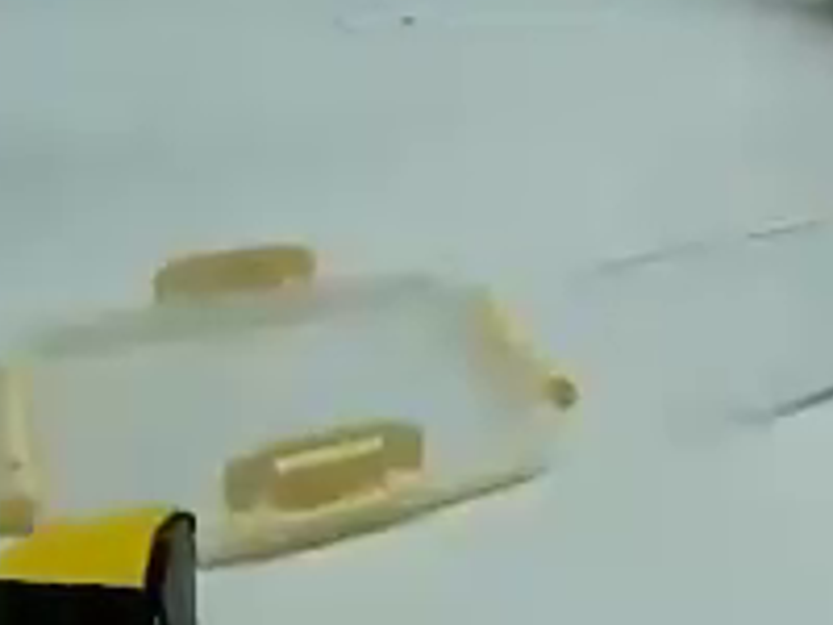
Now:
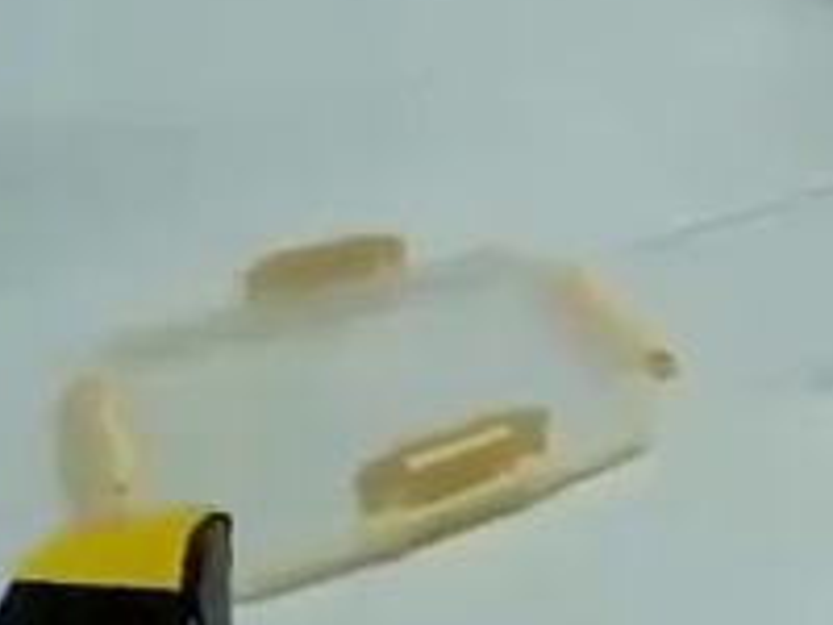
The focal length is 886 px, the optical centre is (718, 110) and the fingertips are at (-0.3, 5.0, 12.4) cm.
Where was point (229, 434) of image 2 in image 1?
[119, 423]
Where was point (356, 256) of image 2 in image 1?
[261, 266]
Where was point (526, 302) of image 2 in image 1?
[434, 324]
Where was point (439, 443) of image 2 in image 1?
[307, 449]
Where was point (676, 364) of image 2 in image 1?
[576, 394]
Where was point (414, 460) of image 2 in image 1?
[282, 462]
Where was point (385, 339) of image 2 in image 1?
[290, 348]
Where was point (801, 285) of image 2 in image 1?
[733, 321]
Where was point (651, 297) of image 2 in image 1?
[568, 326]
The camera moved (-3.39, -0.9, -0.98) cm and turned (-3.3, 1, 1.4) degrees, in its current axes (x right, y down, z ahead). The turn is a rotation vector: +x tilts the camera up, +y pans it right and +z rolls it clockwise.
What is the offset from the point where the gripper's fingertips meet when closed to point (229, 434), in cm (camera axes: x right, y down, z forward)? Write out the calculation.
Same point in image 1: (119, 423)
Lens distortion: too large to triangulate
Depth ≈ 22.5 cm
Right of the camera ≈ -14.8 cm
Down from the camera ≈ 9.8 cm
Offset = (right, down, depth) - fingertips = (-14.8, 9.8, 22.5) - (-0.3, 5.0, 12.4) = (-14.5, 4.8, 10.1) cm
Between the fingers? no
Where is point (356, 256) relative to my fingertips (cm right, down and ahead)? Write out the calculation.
Same point in image 1: (261, 266)
Lens distortion: too large to triangulate
Depth ≈ 28.6 cm
Right of the camera ≈ -12.6 cm
Down from the camera ≈ 5.1 cm
Offset = (right, down, depth) - fingertips = (-12.6, 5.1, 28.6) - (-0.3, 5.0, 12.4) = (-12.3, 0.1, 16.2) cm
Between the fingers? no
